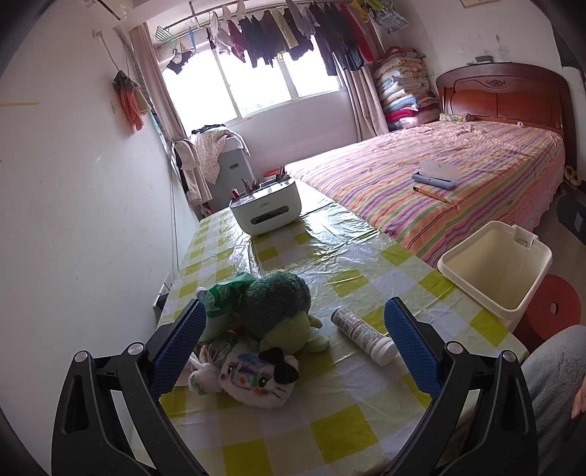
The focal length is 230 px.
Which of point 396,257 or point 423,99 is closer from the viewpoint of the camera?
point 396,257

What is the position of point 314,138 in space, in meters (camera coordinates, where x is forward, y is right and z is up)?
(2.758, 0.262, 1.350)

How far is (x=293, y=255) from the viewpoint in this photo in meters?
0.516

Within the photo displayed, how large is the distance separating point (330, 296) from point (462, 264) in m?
0.245

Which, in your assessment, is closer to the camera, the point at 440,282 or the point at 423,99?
the point at 440,282

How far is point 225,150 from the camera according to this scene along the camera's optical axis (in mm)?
2030

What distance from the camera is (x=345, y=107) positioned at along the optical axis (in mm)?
2651

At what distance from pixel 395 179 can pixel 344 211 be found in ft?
0.794

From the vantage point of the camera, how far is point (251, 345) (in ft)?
0.874

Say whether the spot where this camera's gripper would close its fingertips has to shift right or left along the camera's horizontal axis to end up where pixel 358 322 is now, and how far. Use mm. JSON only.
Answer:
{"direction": "right", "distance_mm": 80}

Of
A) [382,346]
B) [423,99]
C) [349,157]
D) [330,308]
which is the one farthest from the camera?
[423,99]

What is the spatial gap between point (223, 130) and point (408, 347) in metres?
2.366

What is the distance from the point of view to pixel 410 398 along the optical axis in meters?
0.170

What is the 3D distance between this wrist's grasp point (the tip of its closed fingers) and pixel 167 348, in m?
0.078

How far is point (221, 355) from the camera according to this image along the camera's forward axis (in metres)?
0.260

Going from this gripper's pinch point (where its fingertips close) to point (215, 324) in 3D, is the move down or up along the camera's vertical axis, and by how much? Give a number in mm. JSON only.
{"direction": "down", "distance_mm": 66}

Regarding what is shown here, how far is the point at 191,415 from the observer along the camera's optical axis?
218 millimetres

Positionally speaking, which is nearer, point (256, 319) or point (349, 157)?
point (256, 319)

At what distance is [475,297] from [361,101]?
9.884 ft

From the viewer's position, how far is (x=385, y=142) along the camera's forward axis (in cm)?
131.1

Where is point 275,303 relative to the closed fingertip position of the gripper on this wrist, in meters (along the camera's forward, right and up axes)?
(0.123, -0.021, -0.038)

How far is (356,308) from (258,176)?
269.4 centimetres

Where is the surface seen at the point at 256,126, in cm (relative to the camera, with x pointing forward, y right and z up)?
(253.5, -47.3, 142.7)

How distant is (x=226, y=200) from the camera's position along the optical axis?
220.8cm

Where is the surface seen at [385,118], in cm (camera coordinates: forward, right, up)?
(251.3, 122.0, 162.7)

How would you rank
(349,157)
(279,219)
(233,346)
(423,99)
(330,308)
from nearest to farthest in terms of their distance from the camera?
(233,346)
(330,308)
(279,219)
(349,157)
(423,99)

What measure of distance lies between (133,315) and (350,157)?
1280mm
